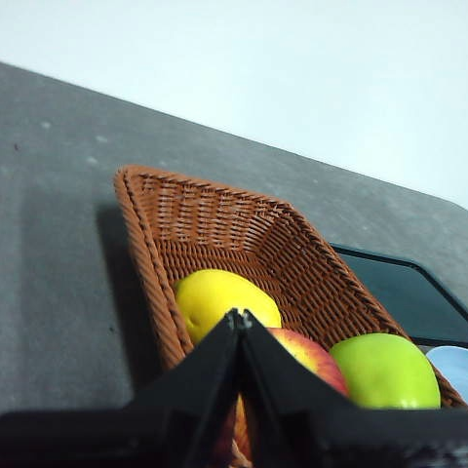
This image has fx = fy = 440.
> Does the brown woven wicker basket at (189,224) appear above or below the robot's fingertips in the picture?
Above
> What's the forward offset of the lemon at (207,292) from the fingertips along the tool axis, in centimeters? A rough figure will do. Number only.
14
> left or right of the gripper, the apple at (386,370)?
right
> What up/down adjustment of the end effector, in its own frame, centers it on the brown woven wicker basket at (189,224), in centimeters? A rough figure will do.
down: 6
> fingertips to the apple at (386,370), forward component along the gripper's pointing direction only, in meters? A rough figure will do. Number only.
0.10
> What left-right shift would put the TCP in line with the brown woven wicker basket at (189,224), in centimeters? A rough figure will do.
left: 5
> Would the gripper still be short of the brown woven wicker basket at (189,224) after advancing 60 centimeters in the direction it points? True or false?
False
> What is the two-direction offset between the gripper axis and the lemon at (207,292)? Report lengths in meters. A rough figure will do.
left: 0.02, down: 0.06
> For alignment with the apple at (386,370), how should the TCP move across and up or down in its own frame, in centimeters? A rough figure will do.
right: 8, down: 8
